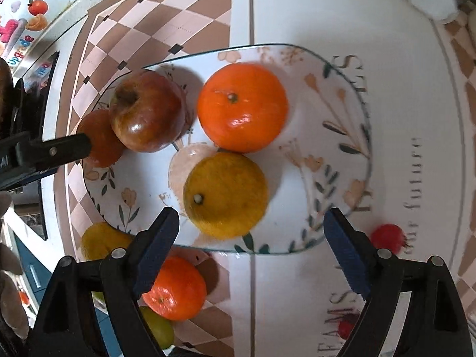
**Question:** How much jaw opening does the orange at (243,106) require in metres? Number only.
**Answer:** 0.058

**Question:** Compare the orange at (243,106) with the plate at (316,167): which one is closer to the camera?
**Answer:** orange

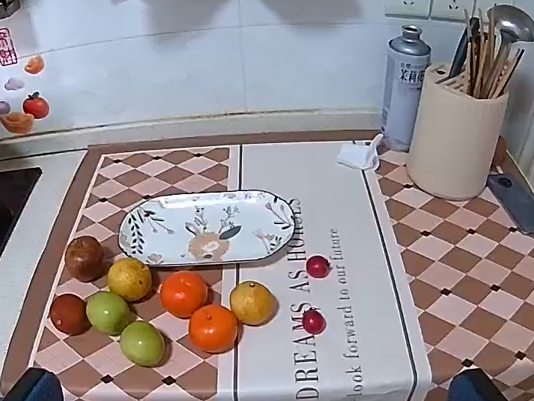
**Question:** Compare the orange at (184,290) with the oval plate at (230,225): which one is closer to the camera?
**Answer:** orange

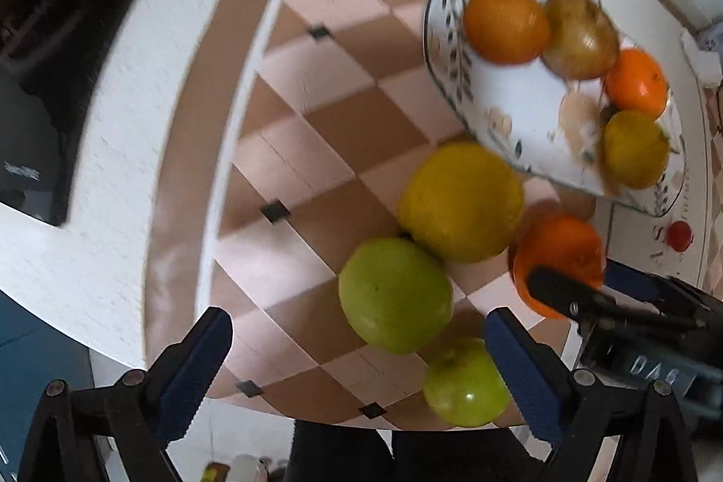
**Question:** Compare the lemon at (462,199) with the oval floral plate at (543,122): which one is closer to the camera?
**Answer:** lemon

